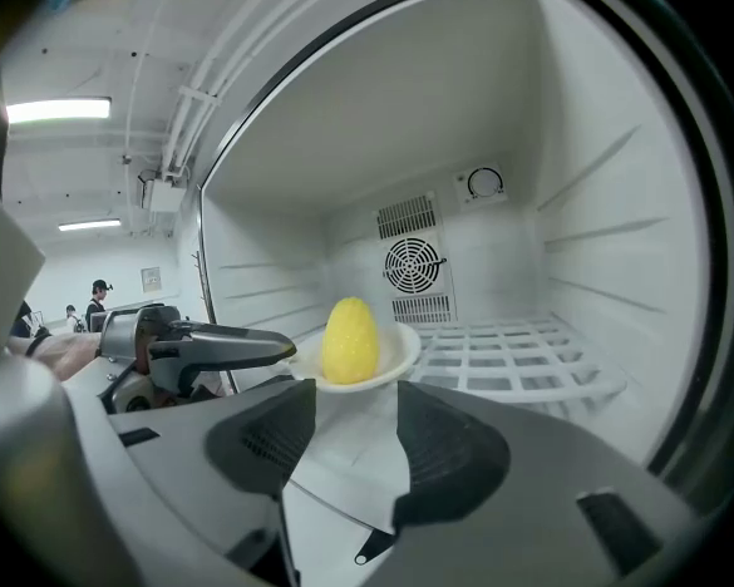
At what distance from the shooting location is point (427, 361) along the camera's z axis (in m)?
0.156

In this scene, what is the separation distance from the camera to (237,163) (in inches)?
6.15

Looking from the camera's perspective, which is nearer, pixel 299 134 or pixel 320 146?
pixel 299 134

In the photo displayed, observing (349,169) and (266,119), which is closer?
(266,119)

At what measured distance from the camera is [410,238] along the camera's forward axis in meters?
0.272

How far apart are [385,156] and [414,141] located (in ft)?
0.133

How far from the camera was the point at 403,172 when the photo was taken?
0.240 metres

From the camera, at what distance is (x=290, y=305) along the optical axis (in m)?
0.293

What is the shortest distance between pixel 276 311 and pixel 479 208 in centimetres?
32.3

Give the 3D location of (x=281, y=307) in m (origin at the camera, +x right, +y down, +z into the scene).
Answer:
(-0.132, 0.023, 0.278)

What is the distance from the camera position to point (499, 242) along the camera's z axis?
0.214 meters

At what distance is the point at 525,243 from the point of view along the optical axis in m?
0.198

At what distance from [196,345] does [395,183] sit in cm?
30.7

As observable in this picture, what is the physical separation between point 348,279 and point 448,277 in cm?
17.2

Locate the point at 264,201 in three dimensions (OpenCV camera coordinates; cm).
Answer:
(-15.3, -13.8, 24.3)

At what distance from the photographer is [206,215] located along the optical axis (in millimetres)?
185

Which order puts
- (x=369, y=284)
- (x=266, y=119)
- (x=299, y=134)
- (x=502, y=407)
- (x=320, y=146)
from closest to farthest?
(x=502, y=407) → (x=266, y=119) → (x=299, y=134) → (x=320, y=146) → (x=369, y=284)
